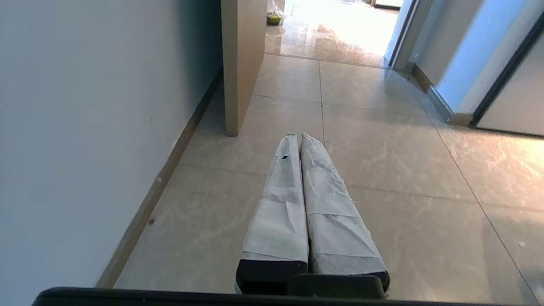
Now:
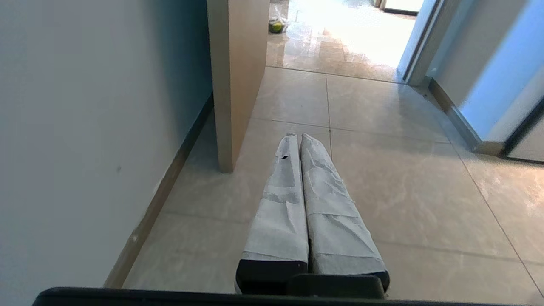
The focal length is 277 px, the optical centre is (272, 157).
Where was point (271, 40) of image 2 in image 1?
[268, 32]
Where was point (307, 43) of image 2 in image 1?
[302, 34]
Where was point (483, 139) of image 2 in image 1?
[454, 112]
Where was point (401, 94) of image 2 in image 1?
[387, 77]
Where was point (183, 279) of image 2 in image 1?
[200, 212]
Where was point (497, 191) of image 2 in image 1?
[465, 153]
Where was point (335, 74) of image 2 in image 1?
[328, 60]
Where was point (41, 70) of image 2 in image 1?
[109, 25]
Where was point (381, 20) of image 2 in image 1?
[371, 14]
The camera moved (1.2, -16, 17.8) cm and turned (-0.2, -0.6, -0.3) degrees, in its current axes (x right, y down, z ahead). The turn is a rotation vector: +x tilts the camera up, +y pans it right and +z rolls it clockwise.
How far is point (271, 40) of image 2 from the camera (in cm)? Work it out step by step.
Same point in image 1: (268, 32)
Lens distortion: small
Without the rotation = (268, 32) rotated by (0.2, 0.6, 0.3) degrees = (272, 31)
Shift in y = 31 - 40 = -9 px, too small to triangulate
Estimated depth ≈ 220.1 cm
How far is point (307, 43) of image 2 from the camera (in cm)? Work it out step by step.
Same point in image 1: (302, 34)
Lens distortion: small
Without the rotation = (302, 34) rotated by (0.2, 0.6, 0.3) degrees = (306, 33)
Shift in y = 33 - 43 = -10 px
Pixels from centre = 33 - 157 = -124 px
Depth = (focal length × move down - pixels from centre × move ahead) / shift = (277 × (-16) - (-124) × 17.8) / (-10) = (-4432 - (-2207.2)) / (-10) = -2224.8 / (-10) = 222.5 cm
